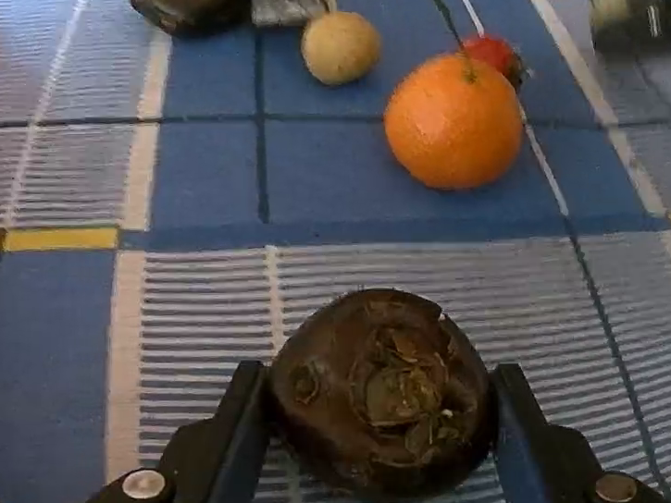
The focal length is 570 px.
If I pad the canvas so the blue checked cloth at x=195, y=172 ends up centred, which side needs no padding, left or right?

right

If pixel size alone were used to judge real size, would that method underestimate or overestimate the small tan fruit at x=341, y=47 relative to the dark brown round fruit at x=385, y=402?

underestimate

